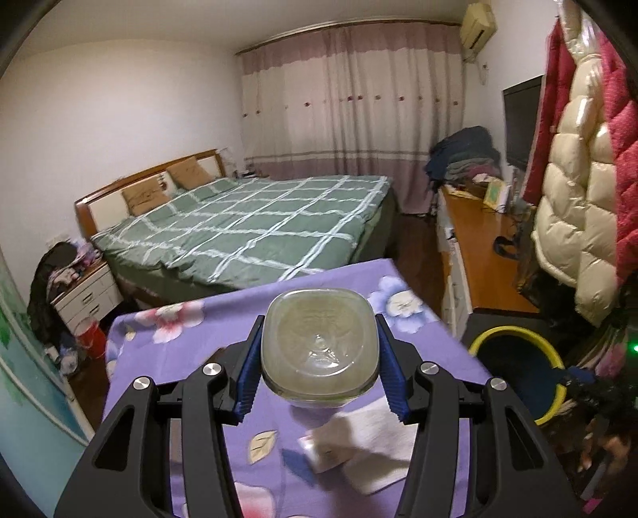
dist pixel (253,67) to pixel (365,130) in feet? Number only.
6.2
What's the depth to pixel (365,130) in feet? Number only.
8.6
Can you tell if pixel (253,67) is more than 5 feet away from the camera?
Yes.
Pixel (249,151): more than 6 feet from the lens or not?
Yes.
i need the depth for pixel (422,113)
Use feet. Number only.
7.4
